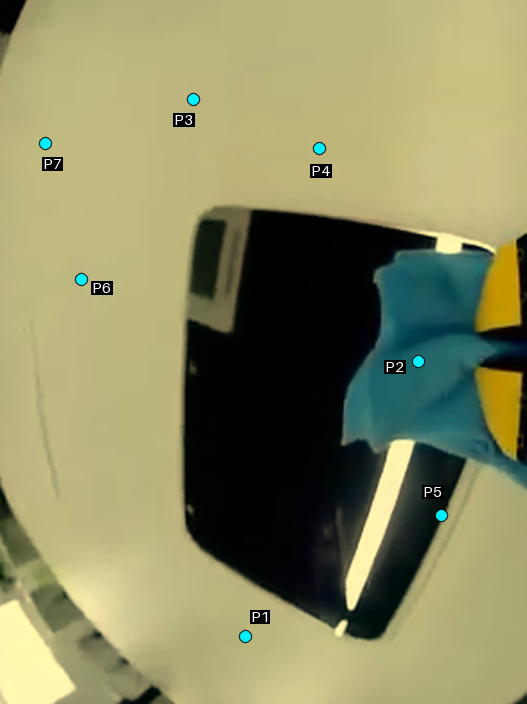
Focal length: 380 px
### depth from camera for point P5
approximately 5.4 inches

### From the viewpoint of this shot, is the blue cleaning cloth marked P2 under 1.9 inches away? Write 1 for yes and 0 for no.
0

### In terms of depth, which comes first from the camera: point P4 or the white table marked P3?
point P4

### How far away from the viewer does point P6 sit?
approximately 11.8 inches

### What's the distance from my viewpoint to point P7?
approximately 13.3 inches

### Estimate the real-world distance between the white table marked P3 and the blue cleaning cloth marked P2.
approximately 7.8 inches

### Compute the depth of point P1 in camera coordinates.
approximately 10.3 inches

